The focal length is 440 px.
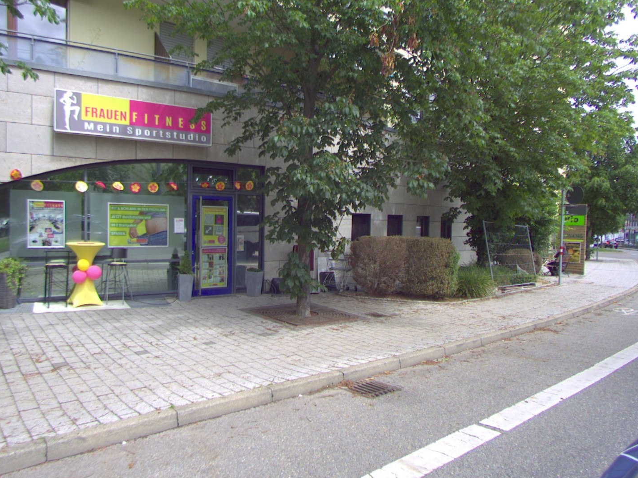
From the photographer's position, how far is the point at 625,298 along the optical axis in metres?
12.8

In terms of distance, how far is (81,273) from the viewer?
7.71 meters

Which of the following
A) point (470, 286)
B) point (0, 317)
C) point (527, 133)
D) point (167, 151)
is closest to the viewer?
point (0, 317)

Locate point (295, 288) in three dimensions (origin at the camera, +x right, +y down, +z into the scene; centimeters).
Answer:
(-43, 85, 789)

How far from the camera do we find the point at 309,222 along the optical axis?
7.85m

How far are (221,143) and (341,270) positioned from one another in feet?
15.0

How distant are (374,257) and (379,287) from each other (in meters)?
0.68

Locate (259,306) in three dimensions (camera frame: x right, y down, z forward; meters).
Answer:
(-1.18, 1.29, 8.70)

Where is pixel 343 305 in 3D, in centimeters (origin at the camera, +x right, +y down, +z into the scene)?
(49, 134, 934)

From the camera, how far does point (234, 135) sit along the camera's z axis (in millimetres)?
9768

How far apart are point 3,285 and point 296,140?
18.4 ft

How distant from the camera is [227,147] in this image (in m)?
9.58

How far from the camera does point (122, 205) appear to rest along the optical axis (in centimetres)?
866

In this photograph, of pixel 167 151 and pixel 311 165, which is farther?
pixel 167 151

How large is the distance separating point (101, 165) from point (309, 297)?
5128 mm

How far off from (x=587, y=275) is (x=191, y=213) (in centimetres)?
1657

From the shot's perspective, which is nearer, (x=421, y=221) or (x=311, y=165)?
(x=311, y=165)

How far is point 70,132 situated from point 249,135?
3.35m

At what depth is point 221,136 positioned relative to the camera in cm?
958

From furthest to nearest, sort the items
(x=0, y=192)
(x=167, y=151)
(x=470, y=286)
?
1. (x=470, y=286)
2. (x=167, y=151)
3. (x=0, y=192)

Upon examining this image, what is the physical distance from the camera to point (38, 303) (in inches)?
303

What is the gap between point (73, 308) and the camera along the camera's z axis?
745 cm

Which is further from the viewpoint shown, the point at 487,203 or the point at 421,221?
the point at 421,221
